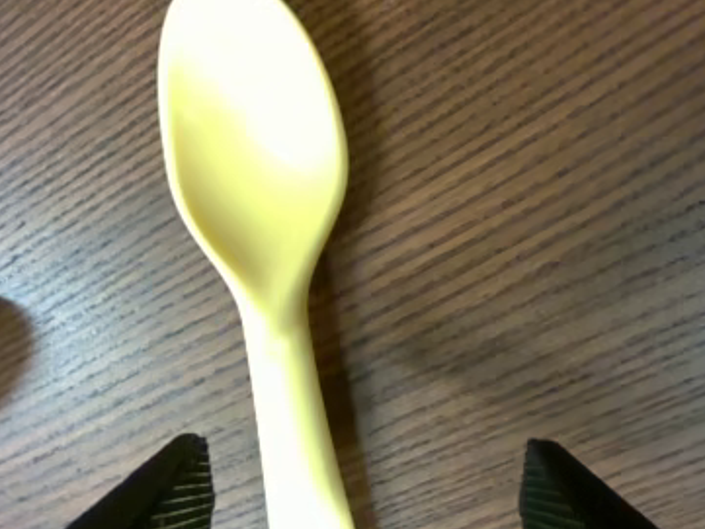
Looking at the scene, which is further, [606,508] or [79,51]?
[79,51]

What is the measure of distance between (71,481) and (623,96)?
0.142 metres

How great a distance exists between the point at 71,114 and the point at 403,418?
0.298 ft

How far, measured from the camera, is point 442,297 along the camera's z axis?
0.124 meters

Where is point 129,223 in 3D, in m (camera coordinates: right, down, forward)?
(-0.045, -0.008, 0.130)

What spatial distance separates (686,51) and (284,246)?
7.9 cm

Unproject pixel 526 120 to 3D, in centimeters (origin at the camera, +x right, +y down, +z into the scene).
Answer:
(3.2, -2.6, 11.3)

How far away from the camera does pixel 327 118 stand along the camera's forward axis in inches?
4.42

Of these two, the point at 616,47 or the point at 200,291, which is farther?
the point at 200,291

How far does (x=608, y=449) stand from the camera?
0.125 metres

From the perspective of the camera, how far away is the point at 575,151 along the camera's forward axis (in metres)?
0.113

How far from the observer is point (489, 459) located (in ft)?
0.426

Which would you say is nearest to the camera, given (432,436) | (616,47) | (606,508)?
(606,508)

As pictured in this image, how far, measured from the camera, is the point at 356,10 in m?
0.113

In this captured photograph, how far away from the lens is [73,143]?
0.128 meters

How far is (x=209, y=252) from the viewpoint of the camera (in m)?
0.120

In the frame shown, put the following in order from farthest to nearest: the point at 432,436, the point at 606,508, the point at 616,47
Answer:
the point at 432,436 → the point at 616,47 → the point at 606,508

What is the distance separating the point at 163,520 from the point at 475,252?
0.235 ft

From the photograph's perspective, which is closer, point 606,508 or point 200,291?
point 606,508

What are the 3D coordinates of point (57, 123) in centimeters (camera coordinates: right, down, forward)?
(-5.9, -2.8, 12.7)

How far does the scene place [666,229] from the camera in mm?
114
